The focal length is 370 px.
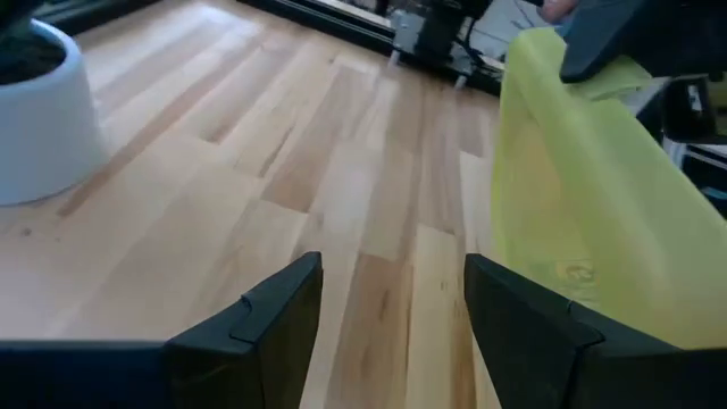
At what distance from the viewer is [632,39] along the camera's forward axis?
0.13 m

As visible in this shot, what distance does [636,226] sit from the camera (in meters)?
0.09

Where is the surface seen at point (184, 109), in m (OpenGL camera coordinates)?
(-0.161, 0.087, -0.324)

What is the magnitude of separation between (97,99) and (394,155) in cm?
26.3

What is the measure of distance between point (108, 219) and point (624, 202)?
260 mm

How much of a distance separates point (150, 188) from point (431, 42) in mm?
451

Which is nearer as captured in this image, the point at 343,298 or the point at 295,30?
the point at 343,298

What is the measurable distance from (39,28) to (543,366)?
305 millimetres

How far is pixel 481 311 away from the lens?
93mm

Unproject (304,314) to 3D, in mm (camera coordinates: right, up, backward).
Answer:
(-14, -24, -83)

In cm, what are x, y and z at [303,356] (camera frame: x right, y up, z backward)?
(-1.4, -3.4, -8.4)

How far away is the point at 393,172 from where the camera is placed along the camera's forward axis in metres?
0.35

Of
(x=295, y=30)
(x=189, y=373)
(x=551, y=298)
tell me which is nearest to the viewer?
(x=189, y=373)

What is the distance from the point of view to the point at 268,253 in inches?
9.55

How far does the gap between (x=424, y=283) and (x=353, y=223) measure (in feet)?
0.23

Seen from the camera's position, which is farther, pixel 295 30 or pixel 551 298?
pixel 295 30

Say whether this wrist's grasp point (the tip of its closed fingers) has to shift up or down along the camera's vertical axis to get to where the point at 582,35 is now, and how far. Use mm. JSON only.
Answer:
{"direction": "up", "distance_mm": 86}

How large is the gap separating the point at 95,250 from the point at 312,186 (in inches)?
5.95

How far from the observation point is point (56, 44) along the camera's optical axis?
0.711 feet

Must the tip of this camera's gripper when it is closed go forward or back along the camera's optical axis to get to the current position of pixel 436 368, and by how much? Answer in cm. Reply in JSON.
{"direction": "forward", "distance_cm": 10.9}

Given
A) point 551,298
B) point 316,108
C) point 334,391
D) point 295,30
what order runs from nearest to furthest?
1. point 551,298
2. point 334,391
3. point 316,108
4. point 295,30

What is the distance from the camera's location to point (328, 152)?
0.34 m

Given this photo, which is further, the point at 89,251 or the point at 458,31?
the point at 458,31

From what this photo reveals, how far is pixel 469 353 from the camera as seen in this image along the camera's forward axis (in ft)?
0.76

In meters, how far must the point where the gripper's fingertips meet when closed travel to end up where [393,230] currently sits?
0.19

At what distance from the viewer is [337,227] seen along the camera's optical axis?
278mm

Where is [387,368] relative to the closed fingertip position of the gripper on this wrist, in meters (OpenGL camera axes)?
(0.002, -0.073, -0.100)
